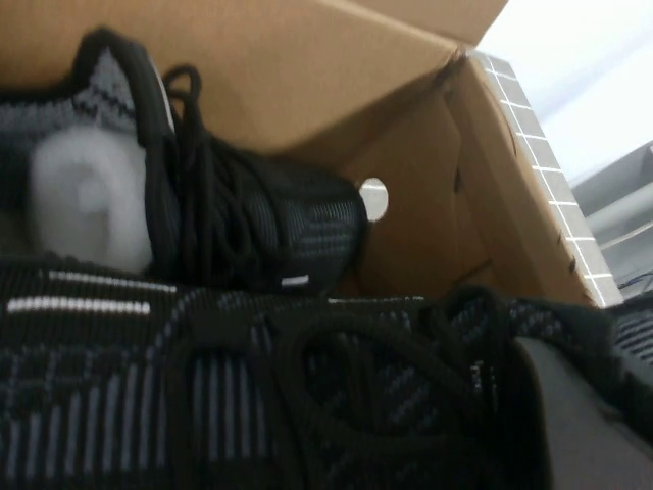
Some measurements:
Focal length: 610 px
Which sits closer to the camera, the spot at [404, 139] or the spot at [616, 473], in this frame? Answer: The spot at [616, 473]
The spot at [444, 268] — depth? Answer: 28.9 centimetres
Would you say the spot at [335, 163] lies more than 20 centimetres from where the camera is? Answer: Yep
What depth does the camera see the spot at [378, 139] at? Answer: 32.0 centimetres
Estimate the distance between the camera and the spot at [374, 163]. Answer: 32.3 centimetres
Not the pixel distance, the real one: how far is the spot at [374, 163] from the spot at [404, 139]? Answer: 2.3 centimetres
